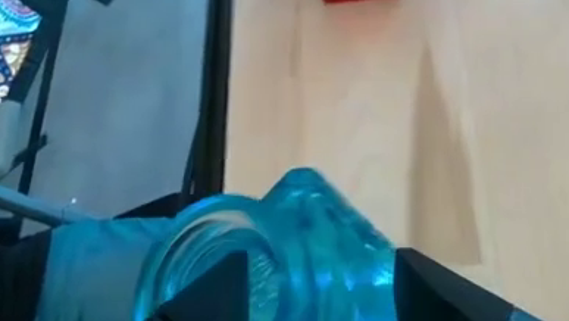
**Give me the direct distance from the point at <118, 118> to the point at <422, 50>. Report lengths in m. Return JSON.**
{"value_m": 1.55}

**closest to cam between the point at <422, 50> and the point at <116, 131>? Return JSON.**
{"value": "point at <422, 50>"}

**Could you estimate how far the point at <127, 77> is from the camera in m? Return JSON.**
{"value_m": 1.72}

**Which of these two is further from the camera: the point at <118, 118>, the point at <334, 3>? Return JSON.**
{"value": "point at <118, 118>"}

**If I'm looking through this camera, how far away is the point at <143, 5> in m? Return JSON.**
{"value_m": 1.85}

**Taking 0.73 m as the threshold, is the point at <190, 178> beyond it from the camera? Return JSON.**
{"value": false}

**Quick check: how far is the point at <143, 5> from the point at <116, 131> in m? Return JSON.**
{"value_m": 0.54}

